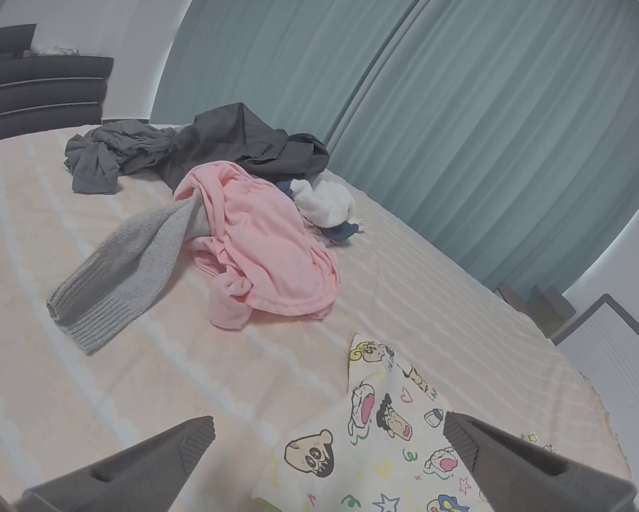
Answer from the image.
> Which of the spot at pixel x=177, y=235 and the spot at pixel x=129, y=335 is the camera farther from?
spot at pixel x=177, y=235
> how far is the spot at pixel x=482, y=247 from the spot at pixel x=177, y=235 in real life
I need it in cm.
151.7
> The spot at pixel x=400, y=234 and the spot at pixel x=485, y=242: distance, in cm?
74.3
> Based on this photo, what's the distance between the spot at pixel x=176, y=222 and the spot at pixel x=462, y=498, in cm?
45.9
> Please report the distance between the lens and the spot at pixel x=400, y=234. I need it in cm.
91.7
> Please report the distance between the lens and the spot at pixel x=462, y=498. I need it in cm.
17.0
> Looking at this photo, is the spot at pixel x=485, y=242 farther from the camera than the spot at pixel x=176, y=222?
Yep
